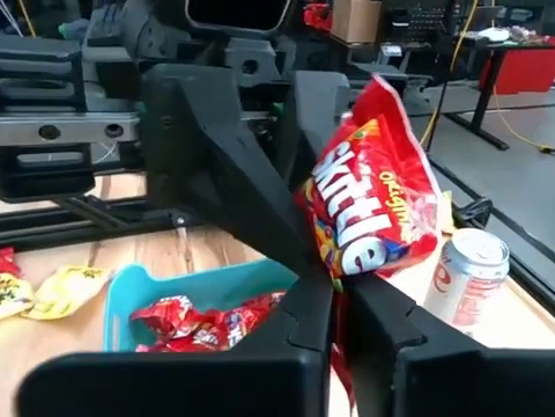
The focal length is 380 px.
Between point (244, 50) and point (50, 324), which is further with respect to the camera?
point (50, 324)

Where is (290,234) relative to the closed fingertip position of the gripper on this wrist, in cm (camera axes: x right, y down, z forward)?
(-1.4, -1.1, 0.5)

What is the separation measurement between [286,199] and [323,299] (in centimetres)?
4.7

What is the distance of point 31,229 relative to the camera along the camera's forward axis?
1.785 feet

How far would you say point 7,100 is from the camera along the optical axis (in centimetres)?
12.9

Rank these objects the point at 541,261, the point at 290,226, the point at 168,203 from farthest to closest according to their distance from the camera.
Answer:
the point at 541,261
the point at 168,203
the point at 290,226

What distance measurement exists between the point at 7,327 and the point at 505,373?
51.1cm

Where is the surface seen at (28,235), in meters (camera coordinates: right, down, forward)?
(-0.335, 0.036, 0.526)

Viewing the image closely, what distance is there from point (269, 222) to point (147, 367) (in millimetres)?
85

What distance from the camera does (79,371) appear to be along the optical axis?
1.43 inches

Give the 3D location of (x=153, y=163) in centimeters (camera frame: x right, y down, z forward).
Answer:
(-4.5, -1.6, 14.1)

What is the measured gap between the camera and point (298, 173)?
5.74 inches

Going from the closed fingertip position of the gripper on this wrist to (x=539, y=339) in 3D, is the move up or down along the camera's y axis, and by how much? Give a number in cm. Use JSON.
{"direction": "down", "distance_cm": 13.3}

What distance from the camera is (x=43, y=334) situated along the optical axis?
0.42 m

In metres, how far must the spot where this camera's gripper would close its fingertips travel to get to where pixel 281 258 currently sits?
0.02

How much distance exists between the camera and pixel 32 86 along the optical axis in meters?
0.13

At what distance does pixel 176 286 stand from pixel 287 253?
12.96 inches

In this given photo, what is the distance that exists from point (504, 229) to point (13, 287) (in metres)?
2.10

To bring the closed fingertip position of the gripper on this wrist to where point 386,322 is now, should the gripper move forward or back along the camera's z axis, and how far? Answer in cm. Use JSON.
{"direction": "back", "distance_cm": 4.2}

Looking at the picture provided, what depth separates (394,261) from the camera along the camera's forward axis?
9.0 centimetres

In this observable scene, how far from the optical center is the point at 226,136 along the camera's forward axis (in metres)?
0.13

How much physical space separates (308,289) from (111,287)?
0.33 metres

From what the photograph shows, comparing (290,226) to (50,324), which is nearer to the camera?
(290,226)

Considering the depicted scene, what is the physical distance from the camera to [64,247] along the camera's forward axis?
0.53 m

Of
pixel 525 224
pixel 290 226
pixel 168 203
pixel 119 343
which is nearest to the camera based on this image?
pixel 290 226

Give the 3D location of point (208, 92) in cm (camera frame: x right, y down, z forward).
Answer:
(-2.3, -4.0, 13.1)

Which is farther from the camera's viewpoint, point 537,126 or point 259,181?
point 537,126
